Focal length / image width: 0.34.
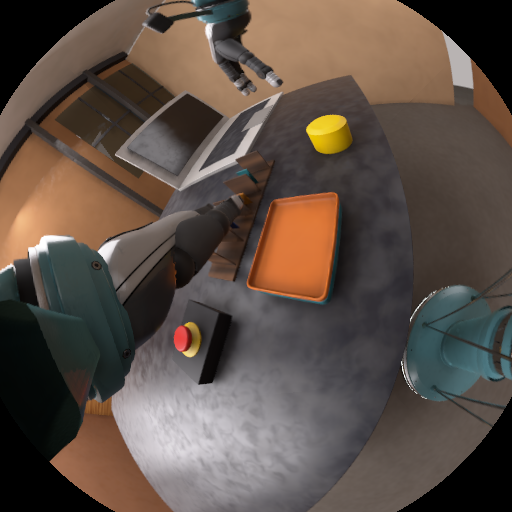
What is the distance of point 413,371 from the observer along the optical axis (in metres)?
0.34

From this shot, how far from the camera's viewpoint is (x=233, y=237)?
1.121ft

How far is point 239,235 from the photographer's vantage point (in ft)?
1.19

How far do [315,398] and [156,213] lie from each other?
7.378 feet

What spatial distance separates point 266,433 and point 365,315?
226 mm

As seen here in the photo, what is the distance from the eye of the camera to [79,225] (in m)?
1.19

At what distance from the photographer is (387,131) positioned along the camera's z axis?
3.394 feet

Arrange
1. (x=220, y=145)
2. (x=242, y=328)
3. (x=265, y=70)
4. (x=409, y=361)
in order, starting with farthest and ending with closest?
(x=220, y=145)
(x=409, y=361)
(x=242, y=328)
(x=265, y=70)

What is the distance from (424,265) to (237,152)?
1.06m

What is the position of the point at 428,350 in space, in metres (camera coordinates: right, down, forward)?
(0.604, 0.331, 0.336)

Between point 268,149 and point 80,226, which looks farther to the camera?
point 80,226

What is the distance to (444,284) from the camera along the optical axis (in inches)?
20.58

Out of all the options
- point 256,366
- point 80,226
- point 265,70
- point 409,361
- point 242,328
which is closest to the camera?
point 265,70

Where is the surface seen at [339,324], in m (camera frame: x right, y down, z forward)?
(0.106, 0.087, 0.195)

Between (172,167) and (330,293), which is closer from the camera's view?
(330,293)

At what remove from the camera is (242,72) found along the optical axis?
0.20 meters

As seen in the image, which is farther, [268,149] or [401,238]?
[268,149]

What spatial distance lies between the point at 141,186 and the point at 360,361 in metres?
2.44

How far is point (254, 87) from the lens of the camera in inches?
8.73

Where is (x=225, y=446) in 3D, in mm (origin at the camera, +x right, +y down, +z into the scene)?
(-55, 344, 179)

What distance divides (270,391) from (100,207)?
2247 millimetres

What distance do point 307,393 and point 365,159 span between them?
40.5 cm

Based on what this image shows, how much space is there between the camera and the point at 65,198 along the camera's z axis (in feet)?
3.30
